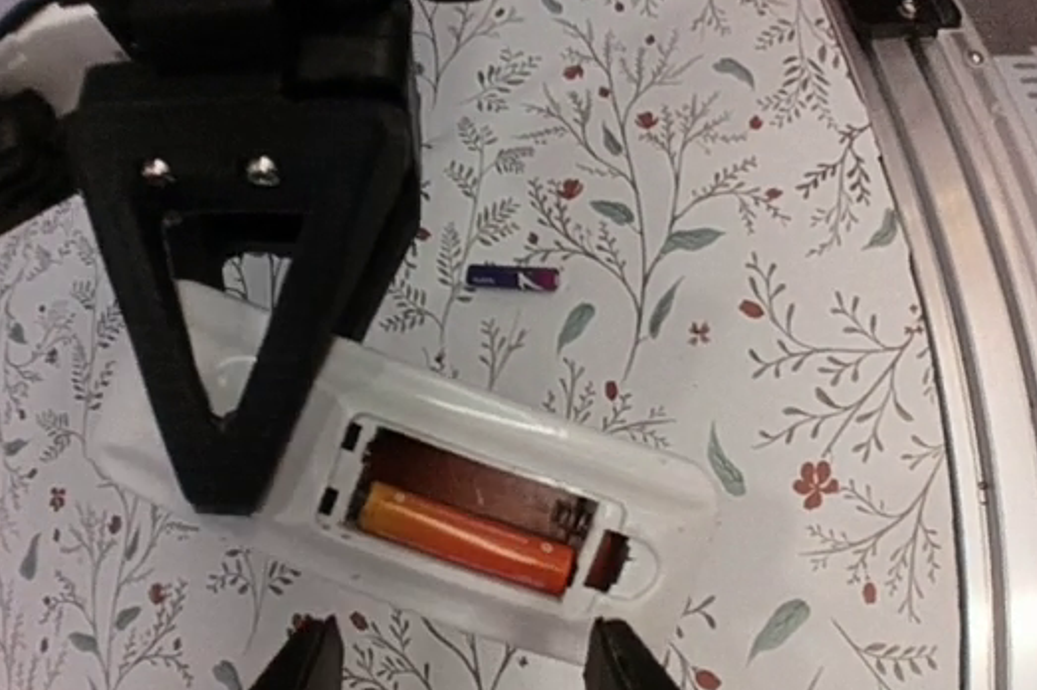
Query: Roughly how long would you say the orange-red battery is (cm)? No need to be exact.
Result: Roughly 4 centimetres.
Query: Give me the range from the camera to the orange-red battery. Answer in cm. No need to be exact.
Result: Roughly 12 centimetres.
